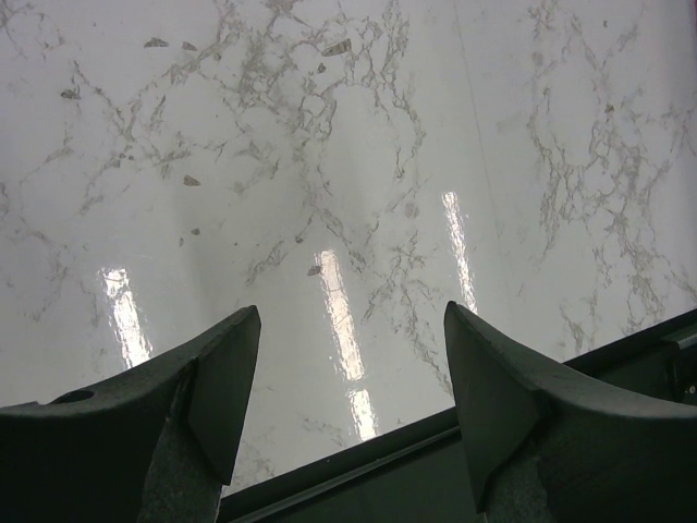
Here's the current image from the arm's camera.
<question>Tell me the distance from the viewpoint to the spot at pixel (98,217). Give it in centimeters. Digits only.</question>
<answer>27</answer>
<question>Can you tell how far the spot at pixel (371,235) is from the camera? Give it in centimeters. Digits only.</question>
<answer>33</answer>
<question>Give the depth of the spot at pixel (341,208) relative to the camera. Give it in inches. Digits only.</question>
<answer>13</answer>
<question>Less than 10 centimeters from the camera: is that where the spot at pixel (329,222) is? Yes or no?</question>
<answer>No</answer>
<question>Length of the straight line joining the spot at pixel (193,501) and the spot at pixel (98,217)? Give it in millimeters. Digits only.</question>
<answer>231</answer>
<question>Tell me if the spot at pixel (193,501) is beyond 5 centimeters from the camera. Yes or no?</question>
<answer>Yes</answer>
